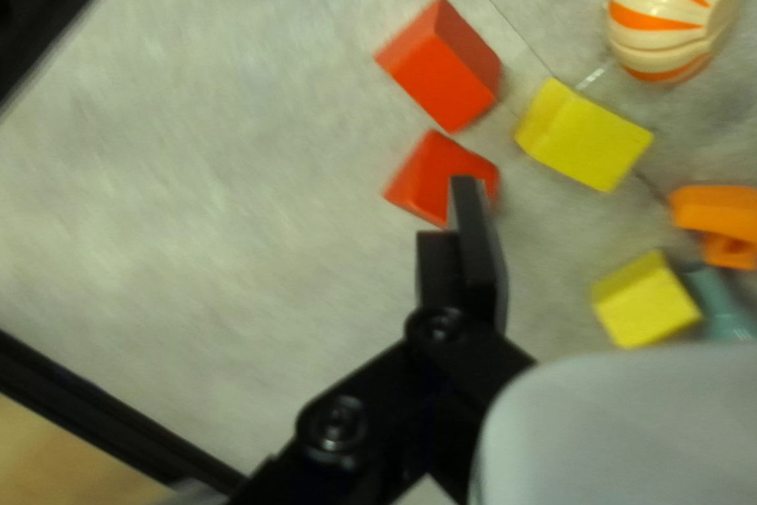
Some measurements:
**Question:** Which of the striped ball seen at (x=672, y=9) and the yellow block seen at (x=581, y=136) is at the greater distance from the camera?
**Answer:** the yellow block

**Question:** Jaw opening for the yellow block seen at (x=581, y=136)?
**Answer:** 0.032 metres

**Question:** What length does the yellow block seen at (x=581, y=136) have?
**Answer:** 0.050 metres

